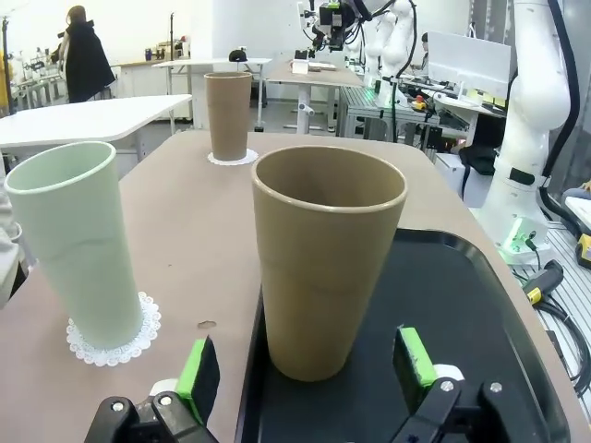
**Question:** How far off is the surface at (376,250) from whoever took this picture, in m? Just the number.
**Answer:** 0.166

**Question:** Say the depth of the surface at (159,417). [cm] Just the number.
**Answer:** 8.5

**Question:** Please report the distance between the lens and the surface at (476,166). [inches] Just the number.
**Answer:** 70.9

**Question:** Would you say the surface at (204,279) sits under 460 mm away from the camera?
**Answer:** yep

